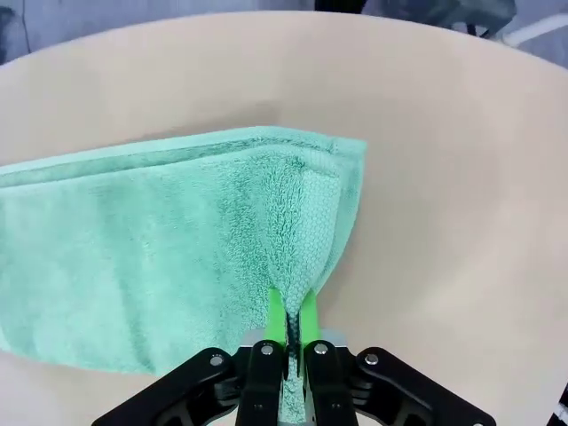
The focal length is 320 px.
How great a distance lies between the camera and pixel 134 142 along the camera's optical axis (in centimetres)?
20.5

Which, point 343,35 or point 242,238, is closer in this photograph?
point 242,238

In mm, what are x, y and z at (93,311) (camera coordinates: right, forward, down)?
(-136, 195, 66)

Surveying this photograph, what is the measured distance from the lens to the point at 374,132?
211 millimetres

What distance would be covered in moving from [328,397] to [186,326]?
0.439ft

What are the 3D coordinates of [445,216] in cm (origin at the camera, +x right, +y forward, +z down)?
(12.2, 22.5, -0.2)

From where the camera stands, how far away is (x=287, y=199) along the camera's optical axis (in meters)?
0.13

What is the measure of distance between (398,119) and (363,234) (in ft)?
0.28

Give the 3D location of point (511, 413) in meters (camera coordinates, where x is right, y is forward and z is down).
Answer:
(0.291, 0.283, 0.249)

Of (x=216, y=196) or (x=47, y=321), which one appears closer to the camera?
(x=216, y=196)

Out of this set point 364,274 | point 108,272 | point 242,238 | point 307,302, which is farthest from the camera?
point 364,274

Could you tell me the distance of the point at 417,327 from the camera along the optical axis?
0.24 metres

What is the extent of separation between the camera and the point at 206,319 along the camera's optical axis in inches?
7.32

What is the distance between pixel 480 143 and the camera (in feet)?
0.70

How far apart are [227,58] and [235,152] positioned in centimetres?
8.5

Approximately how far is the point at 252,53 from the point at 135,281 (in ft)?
0.56

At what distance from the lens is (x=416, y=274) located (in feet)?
0.77

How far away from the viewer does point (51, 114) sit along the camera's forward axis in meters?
0.20

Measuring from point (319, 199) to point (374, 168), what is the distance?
0.10 meters

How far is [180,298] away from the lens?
0.19 metres

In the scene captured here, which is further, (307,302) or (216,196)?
(216,196)

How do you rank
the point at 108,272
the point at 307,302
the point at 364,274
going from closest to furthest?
the point at 307,302 → the point at 108,272 → the point at 364,274
